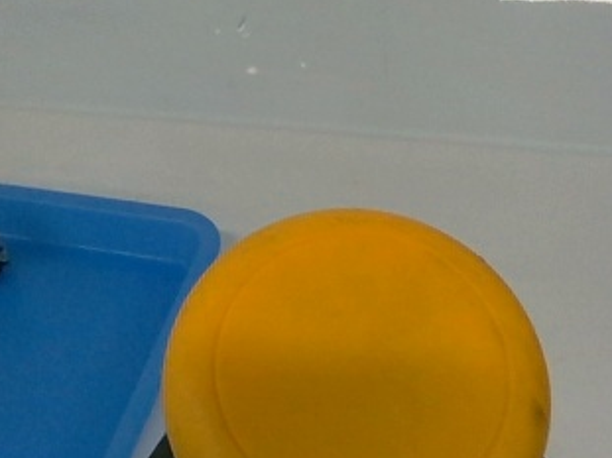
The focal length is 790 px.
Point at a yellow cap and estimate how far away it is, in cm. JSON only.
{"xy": [359, 380], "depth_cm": 7.2}
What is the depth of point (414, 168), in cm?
58.6
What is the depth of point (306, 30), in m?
0.617
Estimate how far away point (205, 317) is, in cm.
7.6
